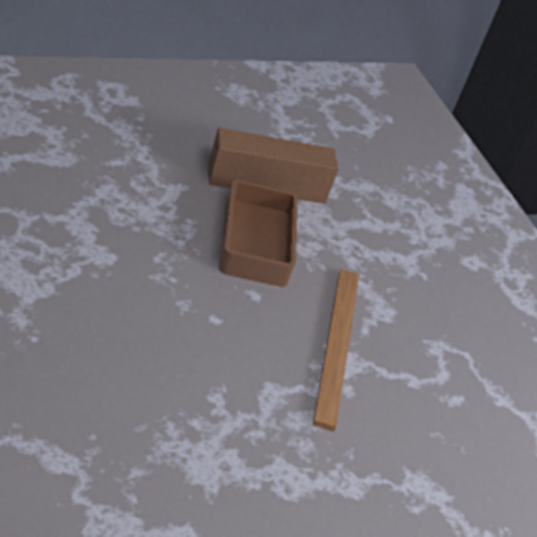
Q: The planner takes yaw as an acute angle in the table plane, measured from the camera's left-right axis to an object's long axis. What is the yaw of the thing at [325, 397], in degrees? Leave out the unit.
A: 81
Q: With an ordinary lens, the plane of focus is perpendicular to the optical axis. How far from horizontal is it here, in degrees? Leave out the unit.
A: 50
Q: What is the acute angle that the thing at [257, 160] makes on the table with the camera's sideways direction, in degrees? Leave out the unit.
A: 4
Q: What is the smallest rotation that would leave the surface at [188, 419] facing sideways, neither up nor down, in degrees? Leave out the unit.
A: 90
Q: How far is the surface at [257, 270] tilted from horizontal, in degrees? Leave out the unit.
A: 90
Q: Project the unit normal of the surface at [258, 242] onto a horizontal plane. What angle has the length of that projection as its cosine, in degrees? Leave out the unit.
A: 90
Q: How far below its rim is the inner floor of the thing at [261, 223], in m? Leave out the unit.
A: 0.018
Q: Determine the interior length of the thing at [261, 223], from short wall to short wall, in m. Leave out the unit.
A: 0.084
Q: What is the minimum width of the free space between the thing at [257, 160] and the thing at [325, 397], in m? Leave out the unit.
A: 0.084
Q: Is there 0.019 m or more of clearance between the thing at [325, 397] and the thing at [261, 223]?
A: Yes.
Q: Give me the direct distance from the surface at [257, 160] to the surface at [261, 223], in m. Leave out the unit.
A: 0.052
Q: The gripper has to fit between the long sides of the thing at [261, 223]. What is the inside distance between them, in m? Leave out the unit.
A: 0.047
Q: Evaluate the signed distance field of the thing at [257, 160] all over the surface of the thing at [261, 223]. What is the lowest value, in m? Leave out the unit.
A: 0.014
